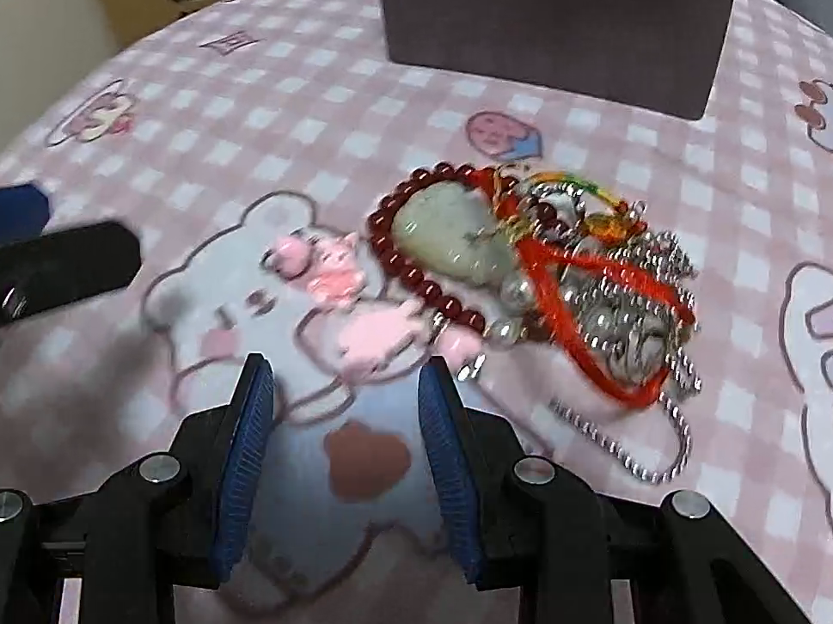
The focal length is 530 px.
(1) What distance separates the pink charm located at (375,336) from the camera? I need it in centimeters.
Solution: Its depth is about 14.1 centimeters.
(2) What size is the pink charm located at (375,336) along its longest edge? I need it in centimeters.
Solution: It comes to about 2.4 centimeters.
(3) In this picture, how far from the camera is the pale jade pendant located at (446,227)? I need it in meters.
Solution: It's 0.155 meters away.
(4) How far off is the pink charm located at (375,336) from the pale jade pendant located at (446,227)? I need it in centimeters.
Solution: Roughly 3.9 centimeters in a straight line.
